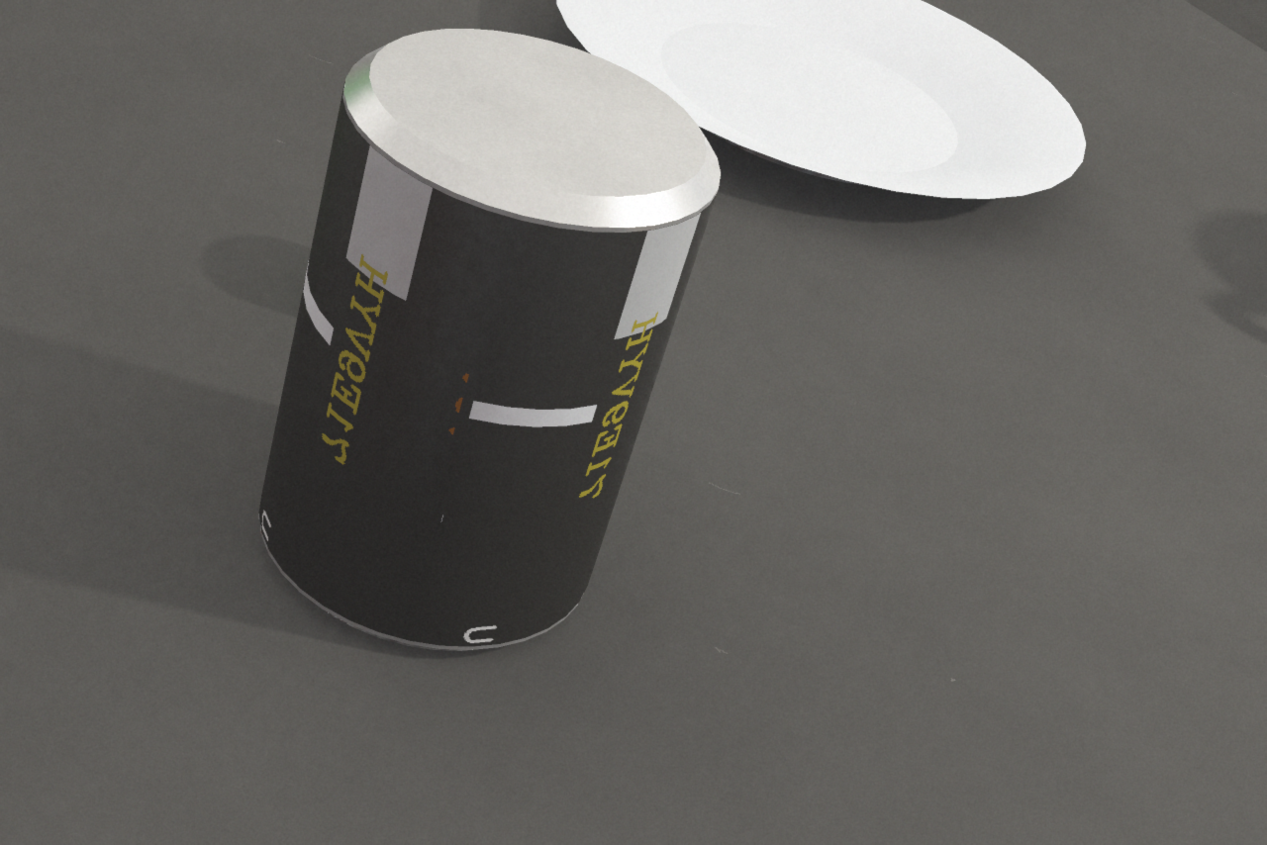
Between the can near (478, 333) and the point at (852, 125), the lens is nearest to the can near (478, 333).
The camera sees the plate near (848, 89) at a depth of 700 mm.
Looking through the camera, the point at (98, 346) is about 452 mm away.
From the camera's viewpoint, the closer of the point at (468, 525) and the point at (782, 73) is the point at (468, 525).
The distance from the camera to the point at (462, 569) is 379 mm.
